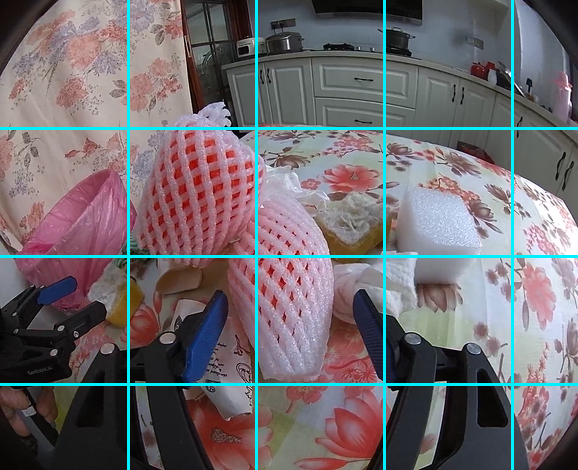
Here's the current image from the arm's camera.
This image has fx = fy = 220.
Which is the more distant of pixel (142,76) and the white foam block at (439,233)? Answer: pixel (142,76)
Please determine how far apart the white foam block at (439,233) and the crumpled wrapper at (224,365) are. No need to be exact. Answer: 16 cm
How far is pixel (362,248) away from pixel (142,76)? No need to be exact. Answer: 66 cm
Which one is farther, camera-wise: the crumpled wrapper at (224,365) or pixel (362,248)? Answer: pixel (362,248)
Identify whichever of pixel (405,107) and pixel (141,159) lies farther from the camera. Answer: pixel (405,107)
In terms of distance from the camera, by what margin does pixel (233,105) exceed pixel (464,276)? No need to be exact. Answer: 168 cm
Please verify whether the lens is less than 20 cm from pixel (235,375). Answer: yes
